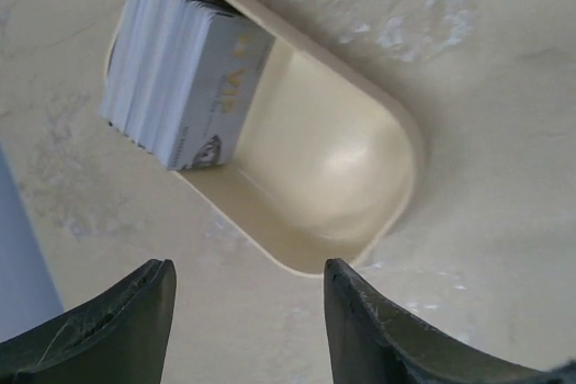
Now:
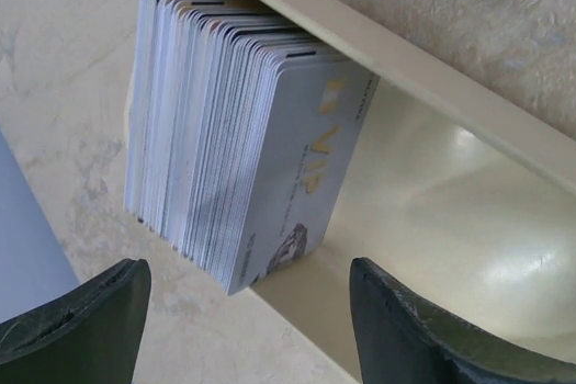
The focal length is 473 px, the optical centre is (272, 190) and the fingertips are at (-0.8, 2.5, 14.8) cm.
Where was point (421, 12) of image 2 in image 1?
[298, 10]
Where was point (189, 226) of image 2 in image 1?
[146, 118]
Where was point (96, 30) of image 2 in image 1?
[82, 8]
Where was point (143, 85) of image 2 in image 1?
[127, 29]
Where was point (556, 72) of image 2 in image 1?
[364, 47]
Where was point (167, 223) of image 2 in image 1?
[130, 120]
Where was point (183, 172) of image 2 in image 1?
[147, 82]
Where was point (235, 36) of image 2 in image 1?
[188, 0]
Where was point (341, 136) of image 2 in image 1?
[247, 77]
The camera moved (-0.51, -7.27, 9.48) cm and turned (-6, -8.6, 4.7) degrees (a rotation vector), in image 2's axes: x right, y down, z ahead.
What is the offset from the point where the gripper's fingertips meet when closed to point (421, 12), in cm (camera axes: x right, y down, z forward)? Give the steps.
Same point in image 1: (298, 10)
Lens distortion: small
With the camera's turn undone = (298, 10) rotated by (6, 8.6, -4.7) degrees = (355, -58)
Shift in y = -58 - 12 = -70 px
Pixels from centre = -58 - 190 = -248 px
Depth = (focal length · move down - pixels from centre · move ahead) / shift = (473 · (-7.27) - (-248) · 9.48) / (-70) = (-3438.71 - (-2351.04)) / (-70) = -1087.67 / (-70) = 15.5 cm
Right of the camera = (x - centre x) · depth / focal length = (421 - 272) · 15.5 / 473 = 4.9 cm
Down from the camera = (y - centre y) · depth / focal length = (12 - 190) · 15.5 / 473 = -5.8 cm
Offset = (right, down, depth) - fingertips = (4.9, -5.8, 15.5) - (-0.8, 2.5, 14.8) = (5.7, -8.3, 0.7) cm
Would closing now pinch that exact spot? no
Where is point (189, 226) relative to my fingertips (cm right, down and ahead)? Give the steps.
Same point in image 1: (146, 118)
Lens distortion: small
With the camera's turn undone = (146, 118) rotated by (6, 8.6, -4.7) degrees = (210, 77)
Shift in y = 77 - 226 = -149 px
Pixels from centre = 77 - 190 = -113 px
Depth = (focal length · move down - pixels from centre · move ahead) / shift = (473 · (-7.27) - (-113) · 9.48) / (-149) = (-3438.71 - (-1071.24)) / (-149) = -2367.47 / (-149) = 15.9 cm
Right of the camera = (x - centre x) · depth / focal length = (189 - 272) · 15.9 / 473 = -2.8 cm
Down from the camera = (y - centre y) · depth / focal length = (226 - 190) · 15.9 / 473 = 1.2 cm
Offset = (right, down, depth) - fingertips = (-2.8, 1.2, 15.9) - (-0.8, 2.5, 14.8) = (-2.0, -1.3, 1.1) cm
Would closing now pinch that exact spot? no
